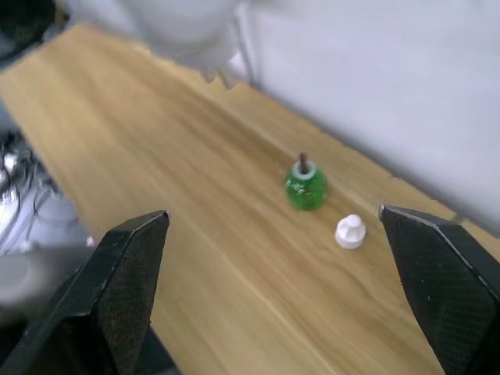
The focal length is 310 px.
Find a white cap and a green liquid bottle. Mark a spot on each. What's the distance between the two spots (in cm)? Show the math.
White cap: pixel (351, 230), depth ≈ 28.0 cm
Green liquid bottle: pixel (306, 183), depth ≈ 29.7 cm
Offset in the image plane ≈ 5.8 cm
Depth offset = 29.7 - 28.0 = 1.7 cm
Total distance = √(offset in the image plane² + depth offset²) = √(5.8² + 1.7²) = 6.0 cm
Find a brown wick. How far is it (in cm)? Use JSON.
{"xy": [302, 158], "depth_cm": 28.7}
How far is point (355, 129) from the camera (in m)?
0.372
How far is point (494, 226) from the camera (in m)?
0.311
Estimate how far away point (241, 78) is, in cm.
44.4
